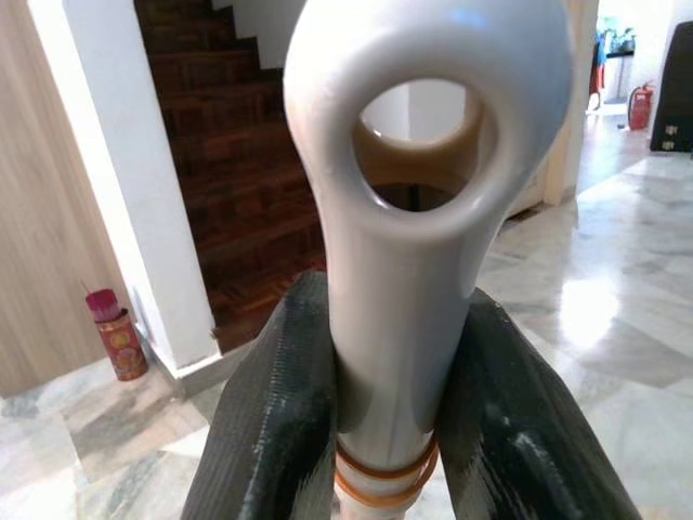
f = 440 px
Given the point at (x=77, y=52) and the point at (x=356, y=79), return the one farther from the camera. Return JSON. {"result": "point at (x=77, y=52)"}
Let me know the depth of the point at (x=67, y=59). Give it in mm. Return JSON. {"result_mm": 985}
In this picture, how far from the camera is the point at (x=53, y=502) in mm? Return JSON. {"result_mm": 1006}
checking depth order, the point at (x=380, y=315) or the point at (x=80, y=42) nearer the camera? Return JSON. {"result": "point at (x=380, y=315)"}
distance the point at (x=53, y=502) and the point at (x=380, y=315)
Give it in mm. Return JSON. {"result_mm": 1292}
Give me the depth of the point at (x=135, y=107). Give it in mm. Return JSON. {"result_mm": 1000}
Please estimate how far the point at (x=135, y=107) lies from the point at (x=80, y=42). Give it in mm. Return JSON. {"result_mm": 155}
